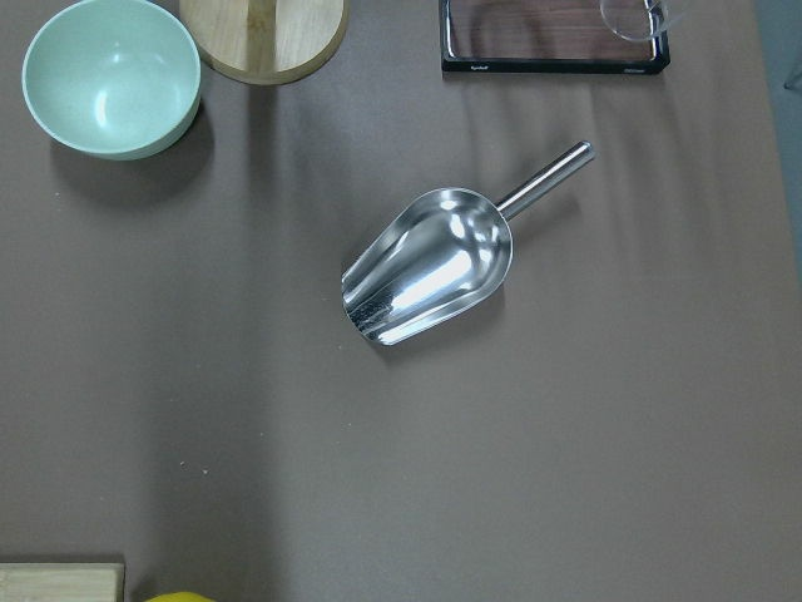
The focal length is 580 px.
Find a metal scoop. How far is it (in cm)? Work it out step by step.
Pixel: (441, 257)
Edges: (429, 192), (507, 269)
Size in the image = sqrt((507 - 429)^2 + (269 - 192)^2) = 110 px
Physical size ≈ 8.9 cm
Distance = focal length * physical size / size in the image = 580 * 8.9 / 110 = 46.9 cm
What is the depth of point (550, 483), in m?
0.475
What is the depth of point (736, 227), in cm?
52.7
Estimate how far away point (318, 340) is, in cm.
48.1
